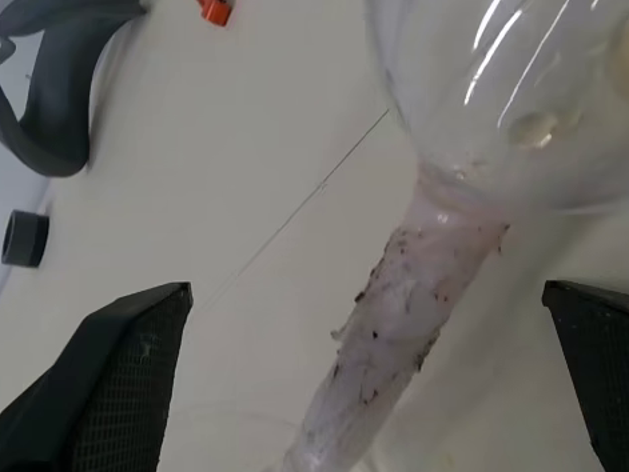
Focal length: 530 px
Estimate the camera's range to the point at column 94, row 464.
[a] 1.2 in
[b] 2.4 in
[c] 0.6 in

b

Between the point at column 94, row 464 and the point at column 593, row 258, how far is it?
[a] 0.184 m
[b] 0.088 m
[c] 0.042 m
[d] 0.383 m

b

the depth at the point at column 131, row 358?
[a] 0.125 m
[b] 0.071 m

b

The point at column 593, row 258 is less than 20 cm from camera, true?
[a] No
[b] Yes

b

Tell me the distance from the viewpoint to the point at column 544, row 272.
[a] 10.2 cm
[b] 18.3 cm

a

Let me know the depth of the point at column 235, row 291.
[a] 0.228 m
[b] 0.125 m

a

